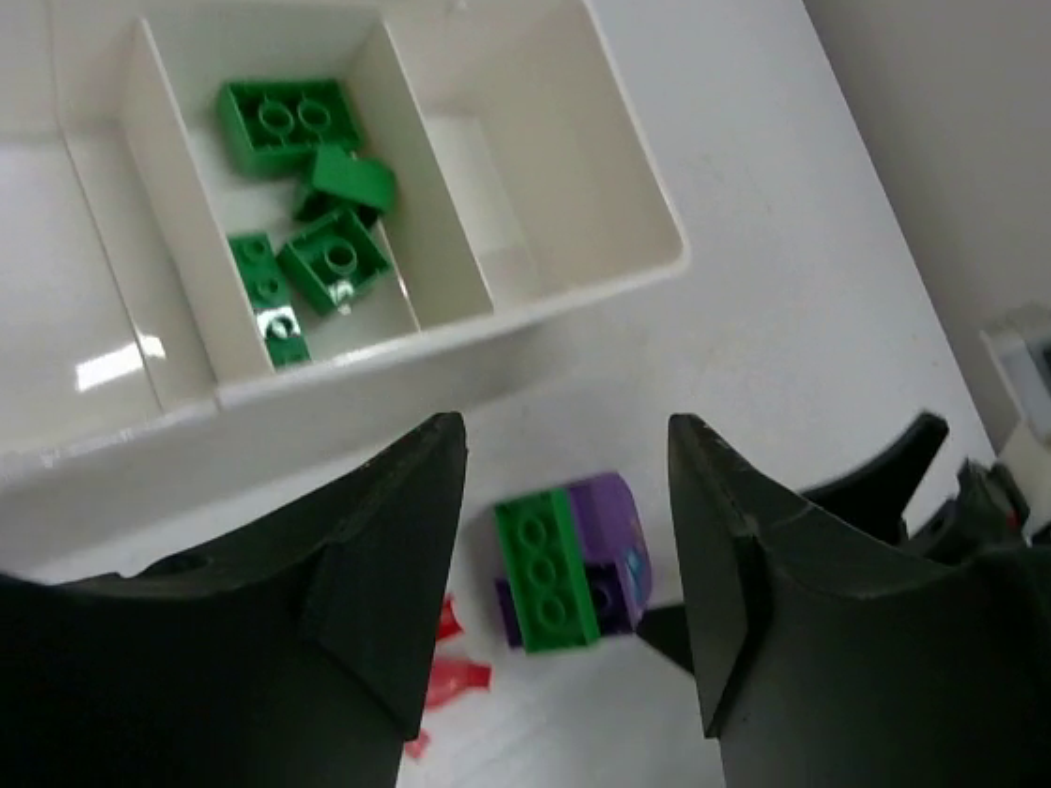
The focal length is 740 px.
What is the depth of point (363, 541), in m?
0.09
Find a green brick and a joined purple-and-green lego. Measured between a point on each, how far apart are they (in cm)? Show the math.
Green brick: at (535, 526), depth ≈ 30.0 cm
Joined purple-and-green lego: at (607, 526), depth ≈ 29.8 cm
Offset across the image ≈ 2.9 cm
Depth offset = 30.0 - 29.8 = 0.2 cm
Distance = √(offset across the image² + depth offset²) = √(2.9² + 0.2²) = 2.9 cm
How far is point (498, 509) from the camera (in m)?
0.30
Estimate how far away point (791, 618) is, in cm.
6.0
